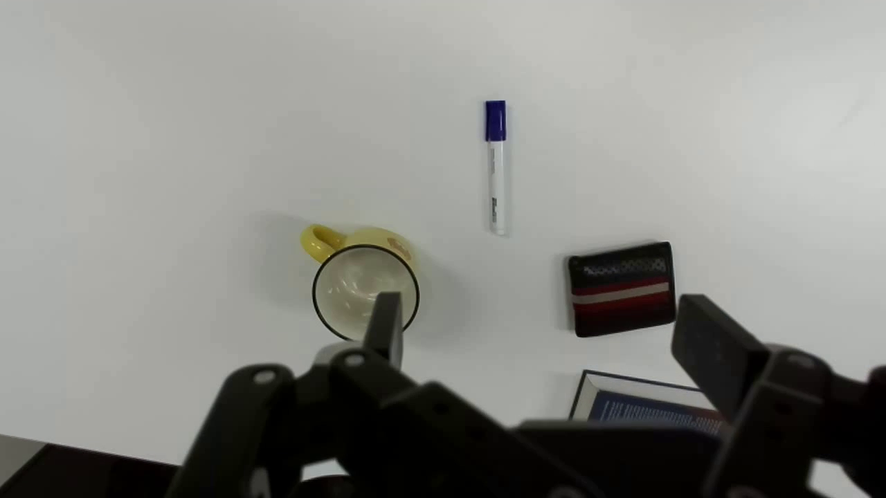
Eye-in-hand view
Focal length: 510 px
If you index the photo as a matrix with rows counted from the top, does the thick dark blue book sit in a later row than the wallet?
yes
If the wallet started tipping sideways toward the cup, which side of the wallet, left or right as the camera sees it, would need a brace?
left
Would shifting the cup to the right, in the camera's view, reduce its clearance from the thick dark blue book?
yes
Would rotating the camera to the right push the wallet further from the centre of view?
no
